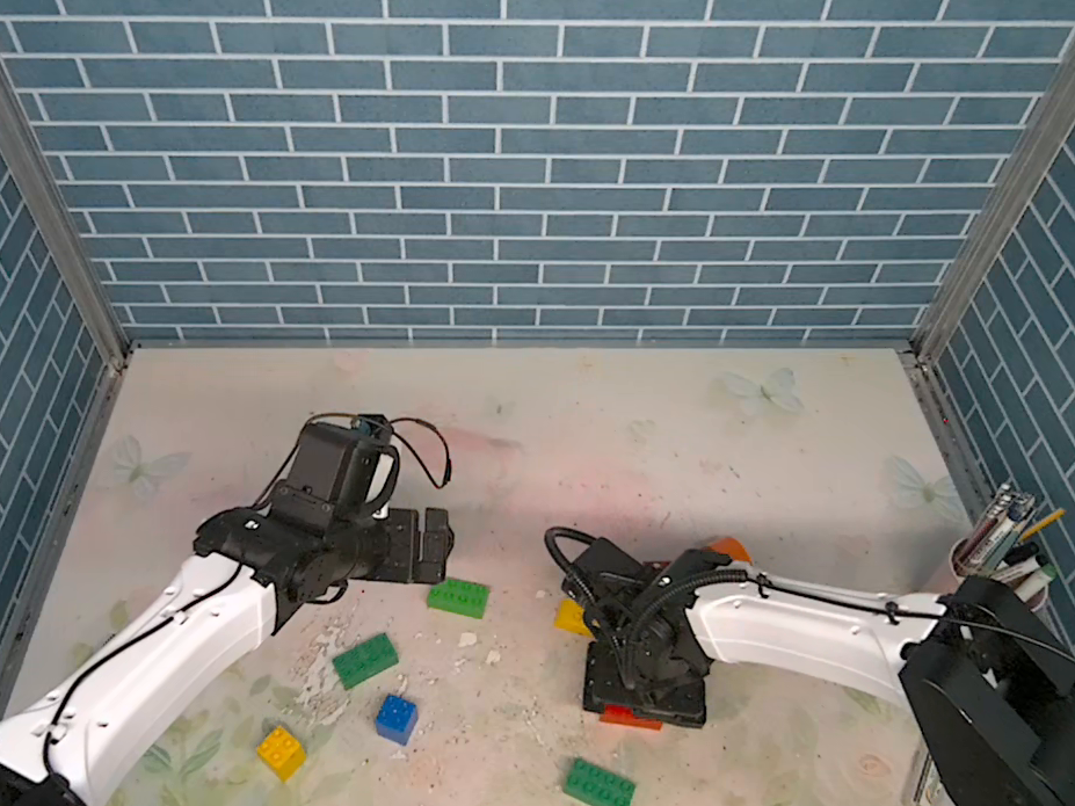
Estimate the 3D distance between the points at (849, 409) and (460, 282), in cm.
56.6
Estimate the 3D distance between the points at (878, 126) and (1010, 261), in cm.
27.0
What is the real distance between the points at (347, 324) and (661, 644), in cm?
75.2
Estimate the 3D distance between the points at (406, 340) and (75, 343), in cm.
45.8
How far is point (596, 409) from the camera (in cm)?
117.7
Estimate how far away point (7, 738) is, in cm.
44.0
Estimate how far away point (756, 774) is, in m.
0.859
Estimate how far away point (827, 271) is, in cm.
117.6
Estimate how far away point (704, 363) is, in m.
1.244
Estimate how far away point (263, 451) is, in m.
1.115
